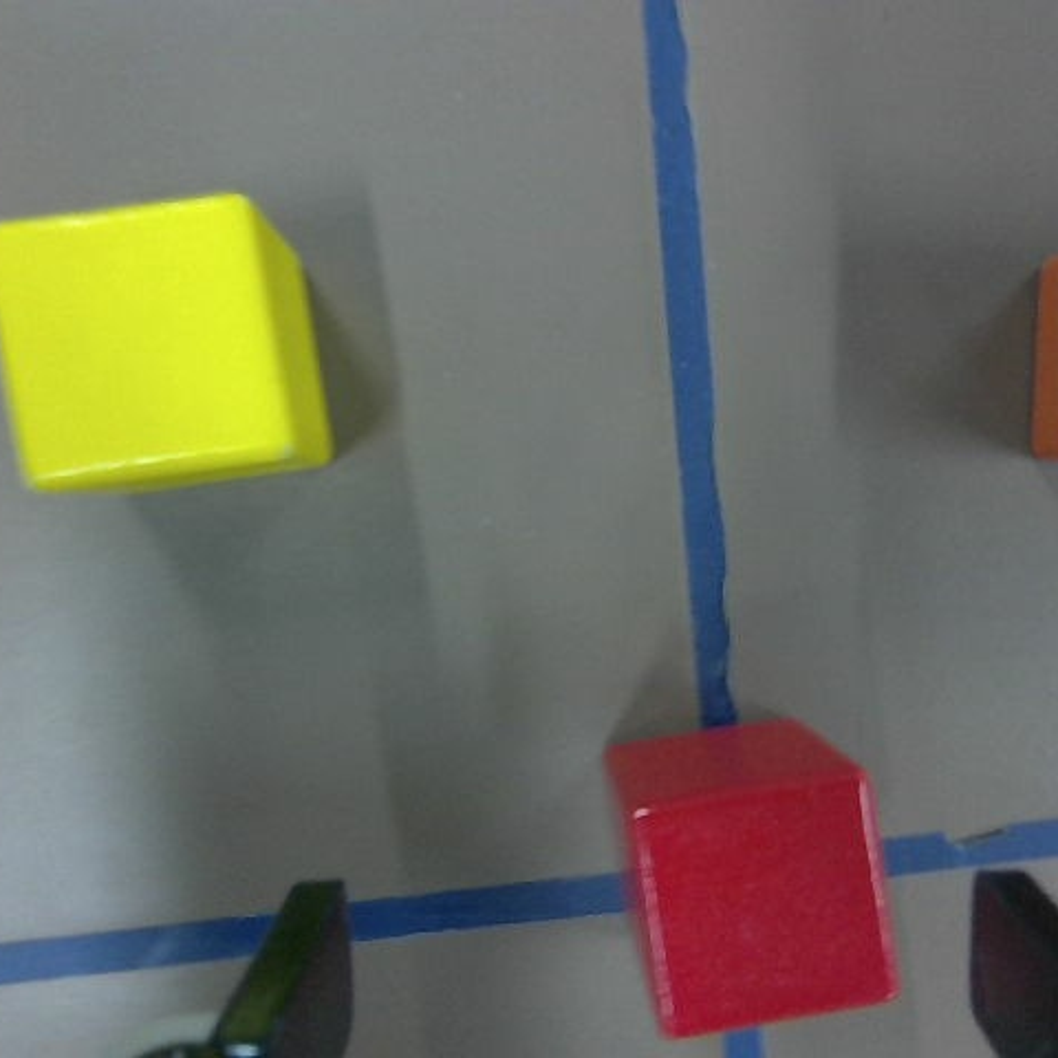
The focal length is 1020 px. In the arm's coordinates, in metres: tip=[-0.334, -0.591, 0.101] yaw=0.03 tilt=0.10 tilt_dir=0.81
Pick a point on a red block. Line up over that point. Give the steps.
Red block: at (750, 821)
Going straight down, the gripper lands at: (618, 808)
Offset right in the image ~ 0.025 m
Offset up in the image ~ -0.001 m
Image right, in the arm's axes = (cos(yaw), sin(yaw)) = (cos(0.03), sin(0.03)) = (1.000, 0.030)
Image up, in the arm's axes = (-sin(yaw), cos(yaw)) = (-0.030, 1.000)
Move = offset right * image right + offset up * image up = 0.025 * (1.000, 0.030) + (-0.001) * (-0.030, 1.000) = (0.025, 0.000) m
Target = tip + move = (-0.334, -0.591) + (0.025, 0.000) = (-0.309, -0.591) m
Distance to move = sqrt(0.025**2 + 0.000**2) = 0.025 m
Lined up already (within 0.02 m)? 0.025 >= 0.02, so no
